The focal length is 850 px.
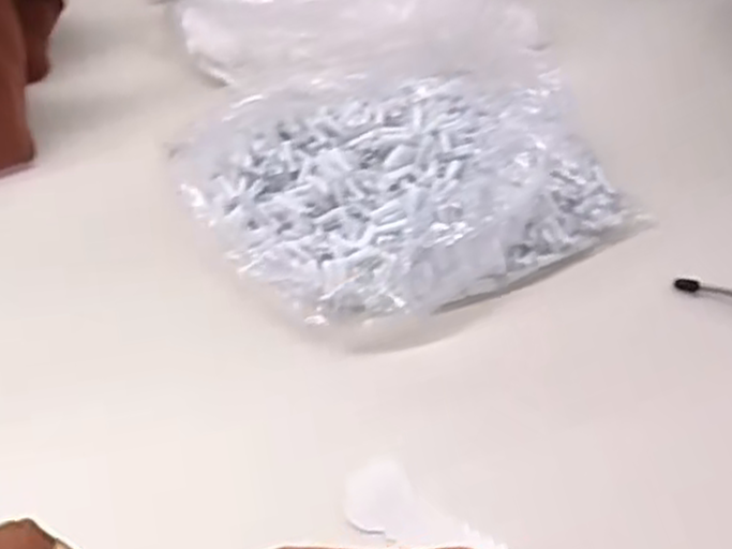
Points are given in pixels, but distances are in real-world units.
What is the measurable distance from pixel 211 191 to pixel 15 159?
9.06 inches

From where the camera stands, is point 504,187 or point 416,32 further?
point 416,32

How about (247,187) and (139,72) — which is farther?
(139,72)

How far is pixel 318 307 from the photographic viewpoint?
62.7 centimetres

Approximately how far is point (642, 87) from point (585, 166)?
242 mm

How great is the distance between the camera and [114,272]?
0.865 metres

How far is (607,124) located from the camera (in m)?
0.881

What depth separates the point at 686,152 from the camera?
32.29 inches

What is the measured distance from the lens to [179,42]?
848 mm

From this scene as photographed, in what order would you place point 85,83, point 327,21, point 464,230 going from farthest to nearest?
1. point 85,83
2. point 327,21
3. point 464,230

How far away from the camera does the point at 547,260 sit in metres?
0.662

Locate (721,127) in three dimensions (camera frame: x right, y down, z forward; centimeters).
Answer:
(33.7, -14.0, 80.7)

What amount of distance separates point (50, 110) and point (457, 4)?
16.46 inches

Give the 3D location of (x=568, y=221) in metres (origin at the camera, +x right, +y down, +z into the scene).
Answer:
(0.159, -0.042, 0.670)

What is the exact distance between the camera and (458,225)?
2.038 ft

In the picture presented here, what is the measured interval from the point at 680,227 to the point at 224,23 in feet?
1.547

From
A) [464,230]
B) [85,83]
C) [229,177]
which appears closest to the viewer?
[464,230]

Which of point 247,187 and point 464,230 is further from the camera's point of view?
point 247,187

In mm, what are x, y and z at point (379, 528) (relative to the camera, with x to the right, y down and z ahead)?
(9, 167, 563)

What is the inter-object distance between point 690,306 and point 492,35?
31.3 cm

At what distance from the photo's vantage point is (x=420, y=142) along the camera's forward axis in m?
0.692

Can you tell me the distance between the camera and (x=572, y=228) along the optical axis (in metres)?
0.669

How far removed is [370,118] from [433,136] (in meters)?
0.058
